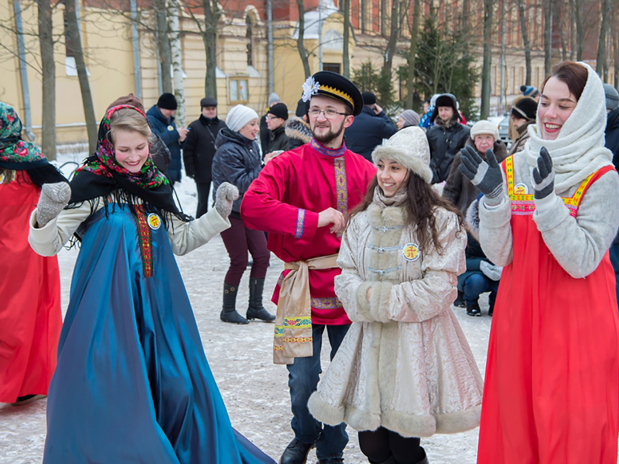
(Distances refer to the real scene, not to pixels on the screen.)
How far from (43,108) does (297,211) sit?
12.9 m

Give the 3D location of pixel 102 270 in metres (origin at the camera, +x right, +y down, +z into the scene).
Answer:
(-0.93, 0.17, 3.29)

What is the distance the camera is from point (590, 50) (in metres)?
55.3

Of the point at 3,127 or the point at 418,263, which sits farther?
the point at 3,127

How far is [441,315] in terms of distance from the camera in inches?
128

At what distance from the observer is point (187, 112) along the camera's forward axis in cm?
2730

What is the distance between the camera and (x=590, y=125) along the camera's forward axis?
2.72m

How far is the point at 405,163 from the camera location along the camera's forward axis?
10.7 feet

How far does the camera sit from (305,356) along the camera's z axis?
3.63m

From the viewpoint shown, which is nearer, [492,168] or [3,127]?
[492,168]

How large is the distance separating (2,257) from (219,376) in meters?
1.67

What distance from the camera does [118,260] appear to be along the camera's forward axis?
3.32 m

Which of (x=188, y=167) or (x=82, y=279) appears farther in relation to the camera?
(x=188, y=167)

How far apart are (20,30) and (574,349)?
17276 millimetres

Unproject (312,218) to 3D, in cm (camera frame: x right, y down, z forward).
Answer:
(1, -6, 344)

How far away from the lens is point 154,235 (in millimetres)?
3475

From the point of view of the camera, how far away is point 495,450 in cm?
294

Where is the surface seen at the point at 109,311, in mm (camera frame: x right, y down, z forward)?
(-882, 350, 3245)

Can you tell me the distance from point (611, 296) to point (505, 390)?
0.55 m

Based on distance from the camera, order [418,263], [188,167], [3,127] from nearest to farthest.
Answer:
[418,263] → [3,127] → [188,167]

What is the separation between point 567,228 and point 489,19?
22491 millimetres

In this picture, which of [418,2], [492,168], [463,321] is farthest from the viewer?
[418,2]

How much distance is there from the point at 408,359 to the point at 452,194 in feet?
12.6
